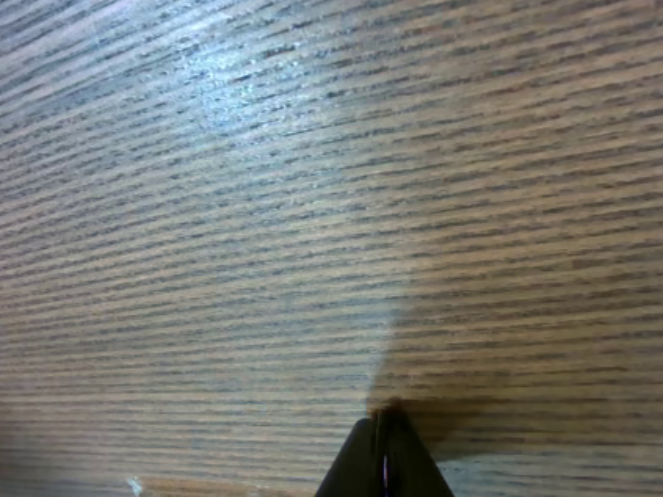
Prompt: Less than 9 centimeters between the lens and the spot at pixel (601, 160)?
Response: Yep

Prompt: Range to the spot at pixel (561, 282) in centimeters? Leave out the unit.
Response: 7.1

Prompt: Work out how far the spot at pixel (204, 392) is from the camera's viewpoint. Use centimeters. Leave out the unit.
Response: 11.2

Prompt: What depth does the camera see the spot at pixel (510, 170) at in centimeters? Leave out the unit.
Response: 6.8

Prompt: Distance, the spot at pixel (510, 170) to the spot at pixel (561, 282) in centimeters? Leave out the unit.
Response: 1.9

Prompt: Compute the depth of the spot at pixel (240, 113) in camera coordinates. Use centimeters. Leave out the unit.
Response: 8.1

